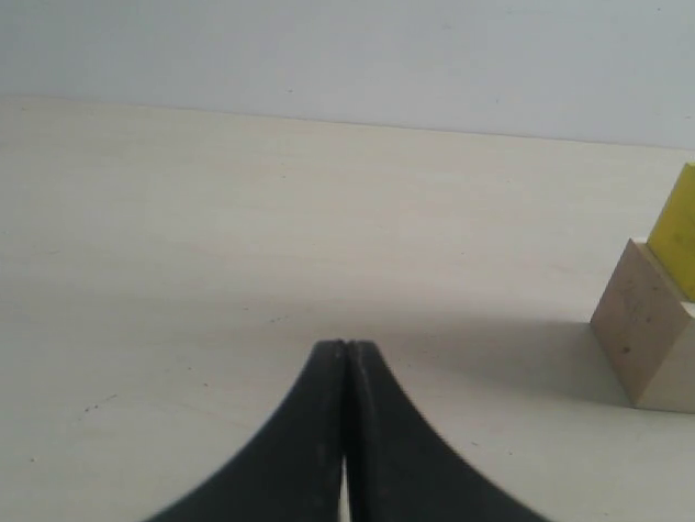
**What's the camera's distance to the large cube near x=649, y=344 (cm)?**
~34.0 cm

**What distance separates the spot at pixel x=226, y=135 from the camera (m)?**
~0.603 m

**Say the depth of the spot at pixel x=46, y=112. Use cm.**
~60.1 cm

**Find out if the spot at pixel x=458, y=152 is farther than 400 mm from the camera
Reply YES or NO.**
YES

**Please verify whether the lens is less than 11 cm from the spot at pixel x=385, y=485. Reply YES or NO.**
YES

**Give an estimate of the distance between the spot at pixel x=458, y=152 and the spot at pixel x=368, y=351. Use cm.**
~55.1 cm

